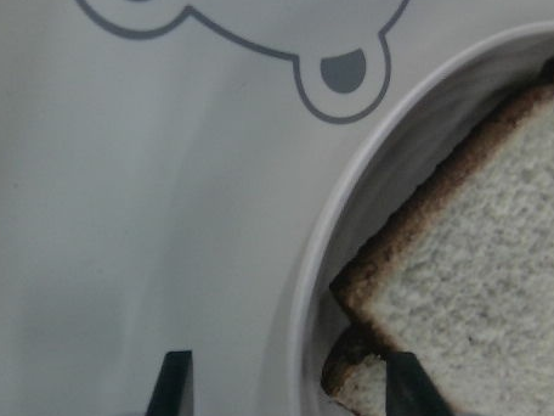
What is the direct line distance between the surface at (x=184, y=215) and the surface at (x=218, y=215)? Tell me briefly. Answer: Around 0.4 inches.
The surface at (x=204, y=139) and the bread at pixel (x=533, y=252): distance? Tell me briefly. Answer: Estimated: 4.0 inches.
Which is at less depth: the surface at (x=397, y=11) or the surface at (x=173, y=169)? Tell me briefly. Answer: The surface at (x=173, y=169) is closer to the camera.
